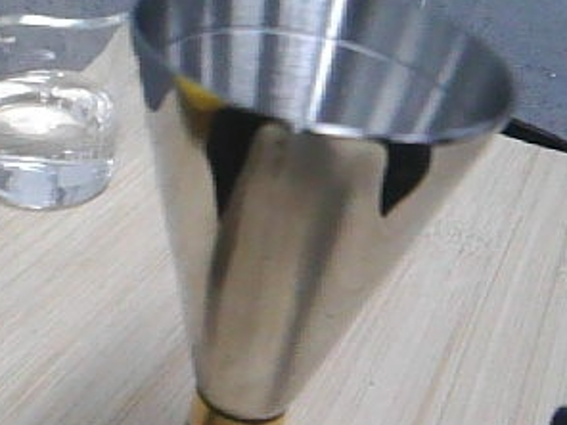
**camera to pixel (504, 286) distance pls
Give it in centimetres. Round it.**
Pixel (504, 286) sits about 28 centimetres away.

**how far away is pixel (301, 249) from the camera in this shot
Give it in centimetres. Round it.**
Looks like 11 centimetres.

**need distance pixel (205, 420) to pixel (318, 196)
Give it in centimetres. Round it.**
The distance is about 5 centimetres.

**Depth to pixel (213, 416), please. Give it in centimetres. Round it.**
14 centimetres from the camera.

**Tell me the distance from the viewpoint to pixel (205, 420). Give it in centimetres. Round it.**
It's 14 centimetres away.

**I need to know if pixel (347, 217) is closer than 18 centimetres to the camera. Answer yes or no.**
Yes

